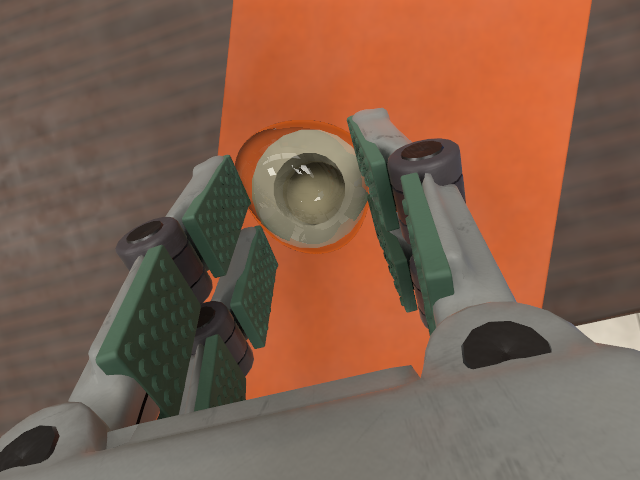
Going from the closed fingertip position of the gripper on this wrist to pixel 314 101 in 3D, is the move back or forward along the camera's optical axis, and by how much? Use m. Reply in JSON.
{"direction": "forward", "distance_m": 0.117}

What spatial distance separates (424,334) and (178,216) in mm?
191

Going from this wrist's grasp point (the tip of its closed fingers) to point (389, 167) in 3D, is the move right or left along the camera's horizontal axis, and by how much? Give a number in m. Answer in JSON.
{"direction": "right", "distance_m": 0.019}

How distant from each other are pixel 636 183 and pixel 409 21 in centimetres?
29.7

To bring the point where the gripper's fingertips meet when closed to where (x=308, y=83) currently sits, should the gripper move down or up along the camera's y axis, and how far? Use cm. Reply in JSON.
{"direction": "up", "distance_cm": 9.5}

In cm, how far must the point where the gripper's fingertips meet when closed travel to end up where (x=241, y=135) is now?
14.8

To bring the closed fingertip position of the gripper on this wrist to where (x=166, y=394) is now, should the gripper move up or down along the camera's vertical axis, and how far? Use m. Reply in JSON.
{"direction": "down", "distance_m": 0.034}

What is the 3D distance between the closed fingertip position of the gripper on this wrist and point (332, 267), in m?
0.125

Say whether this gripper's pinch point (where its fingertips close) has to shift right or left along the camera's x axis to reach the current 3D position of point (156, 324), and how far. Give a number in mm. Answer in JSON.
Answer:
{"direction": "left", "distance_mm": 28}

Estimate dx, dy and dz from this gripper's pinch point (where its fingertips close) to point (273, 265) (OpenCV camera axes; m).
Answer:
(-0.015, 0.017, 0.024)

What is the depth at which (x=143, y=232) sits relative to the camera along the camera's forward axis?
93 millimetres

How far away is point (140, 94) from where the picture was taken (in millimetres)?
429

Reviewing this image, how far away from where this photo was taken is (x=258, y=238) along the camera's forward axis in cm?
14.2

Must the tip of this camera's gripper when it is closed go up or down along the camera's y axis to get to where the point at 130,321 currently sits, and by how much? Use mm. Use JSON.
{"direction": "down", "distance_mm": 20}

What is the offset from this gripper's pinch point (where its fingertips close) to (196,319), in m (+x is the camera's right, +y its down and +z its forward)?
(-0.026, 0.026, -0.038)

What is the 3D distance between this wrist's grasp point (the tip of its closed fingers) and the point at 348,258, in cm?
12.3

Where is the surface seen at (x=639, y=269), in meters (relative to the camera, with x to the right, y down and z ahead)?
(0.314, 0.029, 0.374)

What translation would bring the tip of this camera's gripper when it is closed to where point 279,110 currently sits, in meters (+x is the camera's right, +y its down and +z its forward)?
(-0.023, -0.078, 0.121)

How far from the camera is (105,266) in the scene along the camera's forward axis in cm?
44.6

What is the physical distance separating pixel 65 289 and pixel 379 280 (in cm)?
40.1
